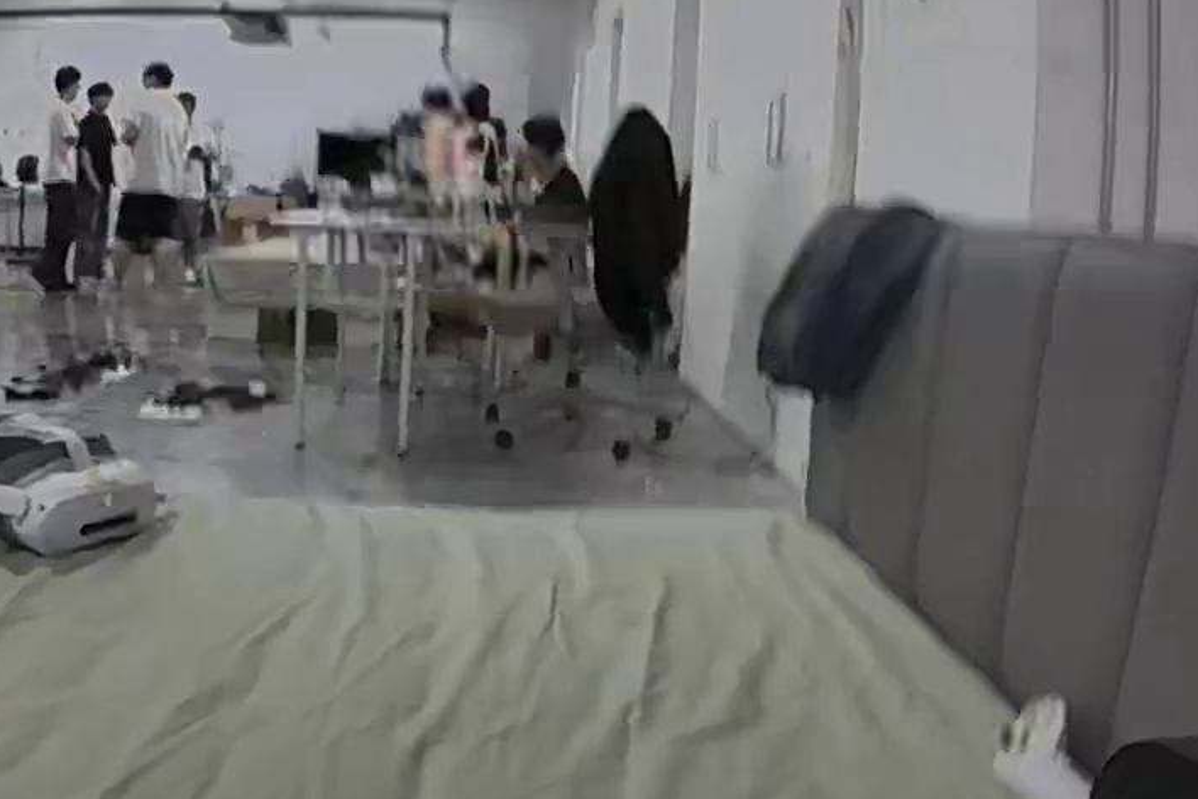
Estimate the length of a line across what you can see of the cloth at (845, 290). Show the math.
Actual size ≈ 22.1 cm
Endpoints: (793, 386), (892, 205)
Apparent size = √((892 - 793)² + (386 - 205)²) = 206 px
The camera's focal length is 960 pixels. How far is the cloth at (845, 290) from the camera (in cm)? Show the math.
Distance from the camera = focal length × actual size / apparent size = 960 × 22.1 / 206 = 103.0 cm
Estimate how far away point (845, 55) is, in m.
2.683
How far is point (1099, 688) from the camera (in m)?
0.557
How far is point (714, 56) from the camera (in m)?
4.237
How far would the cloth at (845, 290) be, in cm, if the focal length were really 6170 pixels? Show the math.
Distance from the camera = focal length × actual size / apparent size = 6170 × 22.1 / 206 = 661.9 cm
